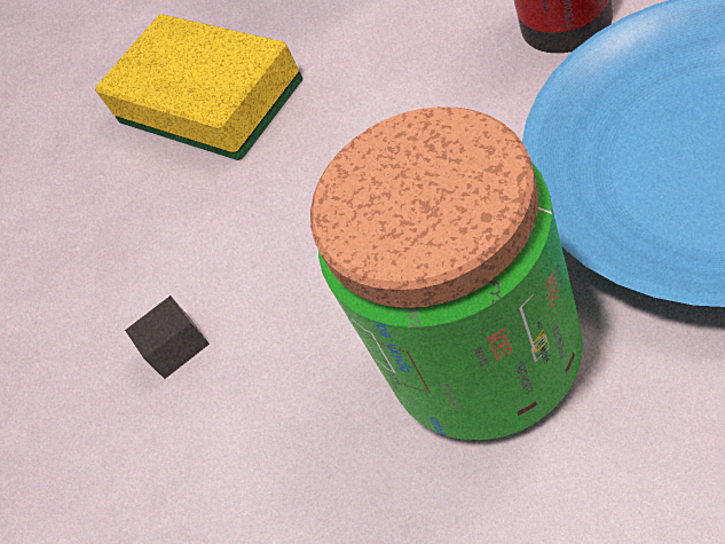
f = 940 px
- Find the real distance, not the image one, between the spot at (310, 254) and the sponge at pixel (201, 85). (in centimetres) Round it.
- 13 centimeters
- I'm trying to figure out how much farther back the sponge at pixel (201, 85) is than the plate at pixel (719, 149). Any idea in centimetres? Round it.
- 10 centimeters
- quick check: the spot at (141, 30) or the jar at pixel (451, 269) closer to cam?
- The jar at pixel (451, 269)
